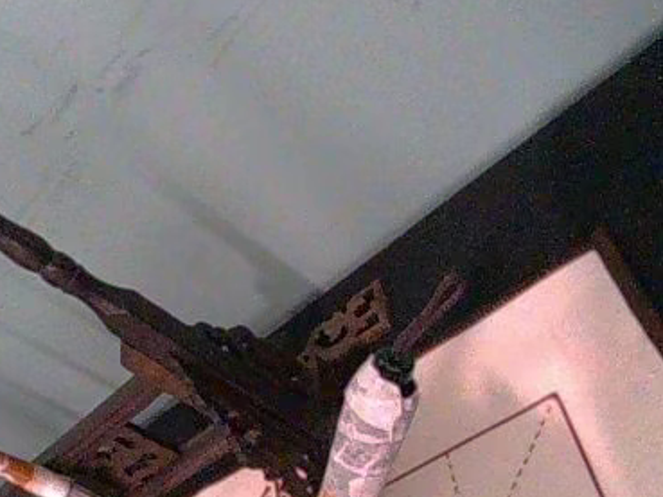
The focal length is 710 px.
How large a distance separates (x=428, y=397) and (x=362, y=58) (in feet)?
0.532

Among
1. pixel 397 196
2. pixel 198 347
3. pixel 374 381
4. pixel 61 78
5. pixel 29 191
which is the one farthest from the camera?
pixel 397 196

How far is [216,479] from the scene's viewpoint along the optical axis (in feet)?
1.267

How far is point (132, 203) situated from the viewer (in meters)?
0.380

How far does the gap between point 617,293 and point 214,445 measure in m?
0.178

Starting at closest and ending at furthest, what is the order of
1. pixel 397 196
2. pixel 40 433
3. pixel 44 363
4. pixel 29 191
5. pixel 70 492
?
pixel 70 492
pixel 29 191
pixel 397 196
pixel 44 363
pixel 40 433

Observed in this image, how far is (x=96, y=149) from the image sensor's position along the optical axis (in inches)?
14.06

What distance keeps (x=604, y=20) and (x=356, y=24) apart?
0.116 metres

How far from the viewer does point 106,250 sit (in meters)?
0.397

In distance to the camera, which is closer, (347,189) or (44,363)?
(347,189)

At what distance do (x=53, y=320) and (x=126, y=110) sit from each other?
155 millimetres

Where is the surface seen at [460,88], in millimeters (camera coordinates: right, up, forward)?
(62, 78, 366)

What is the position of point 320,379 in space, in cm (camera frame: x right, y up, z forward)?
(-0.6, -6.5, 35.0)

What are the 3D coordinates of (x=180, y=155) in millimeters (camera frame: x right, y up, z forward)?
(-79, 48, 366)

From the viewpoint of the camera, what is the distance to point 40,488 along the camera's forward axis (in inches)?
11.73

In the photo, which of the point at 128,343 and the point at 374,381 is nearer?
the point at 374,381

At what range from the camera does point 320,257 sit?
421 millimetres

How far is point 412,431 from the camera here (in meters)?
0.315

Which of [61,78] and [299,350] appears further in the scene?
[299,350]

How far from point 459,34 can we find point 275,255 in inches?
6.04

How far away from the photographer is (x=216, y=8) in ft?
1.061

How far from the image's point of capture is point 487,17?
0.345 metres

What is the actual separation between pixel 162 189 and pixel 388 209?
12.6cm
